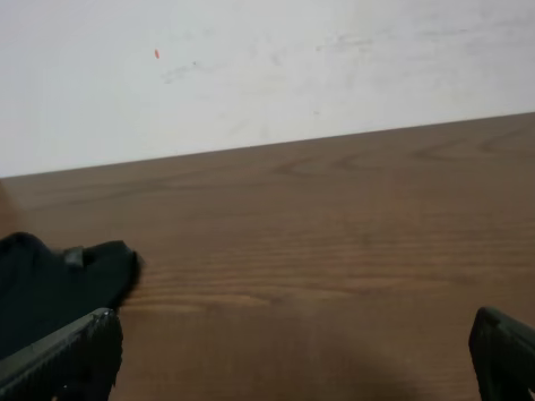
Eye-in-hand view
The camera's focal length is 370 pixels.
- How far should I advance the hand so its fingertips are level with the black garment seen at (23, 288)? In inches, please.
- 7.4 in more.
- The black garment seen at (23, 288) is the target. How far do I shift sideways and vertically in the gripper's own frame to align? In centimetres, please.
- The gripper should go 24.1 cm left and 14.7 cm down.
